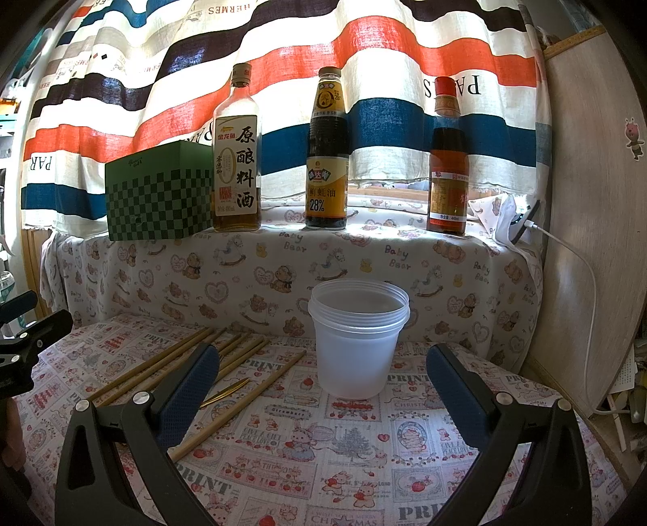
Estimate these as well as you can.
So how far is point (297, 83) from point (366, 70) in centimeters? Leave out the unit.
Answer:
11.3
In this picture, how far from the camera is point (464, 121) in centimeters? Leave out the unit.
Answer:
27.5
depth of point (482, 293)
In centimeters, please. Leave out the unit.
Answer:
29.8
